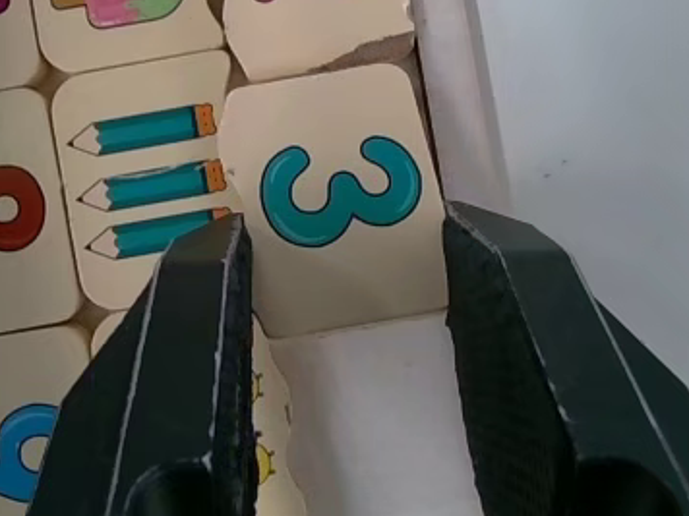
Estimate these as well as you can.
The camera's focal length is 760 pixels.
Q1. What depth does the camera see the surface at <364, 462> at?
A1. 4.7 in

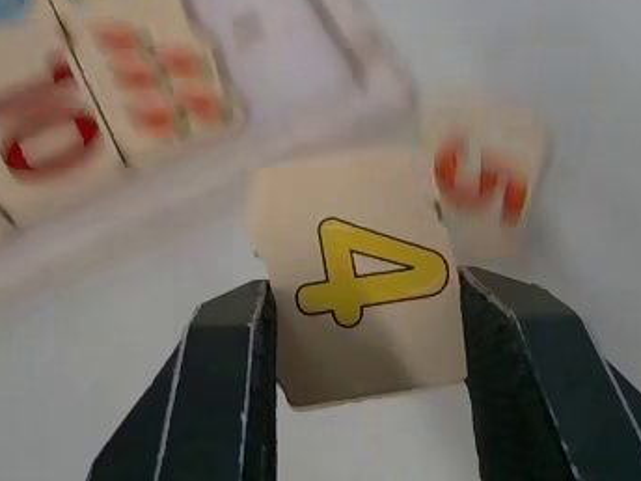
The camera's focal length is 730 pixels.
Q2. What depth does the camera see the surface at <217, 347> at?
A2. 3.1 in

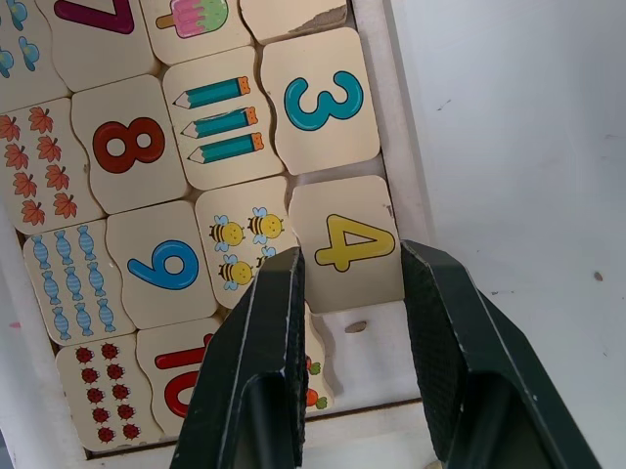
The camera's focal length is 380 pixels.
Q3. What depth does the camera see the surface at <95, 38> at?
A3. 4.1 in

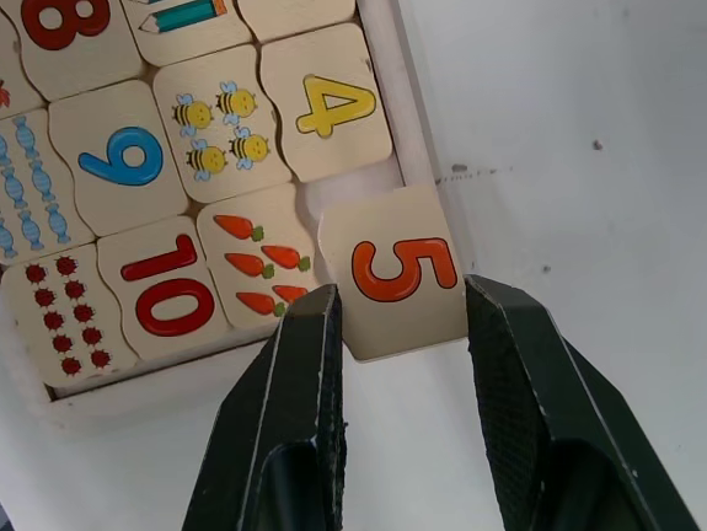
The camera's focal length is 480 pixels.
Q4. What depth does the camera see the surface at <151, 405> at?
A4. 5.5 in

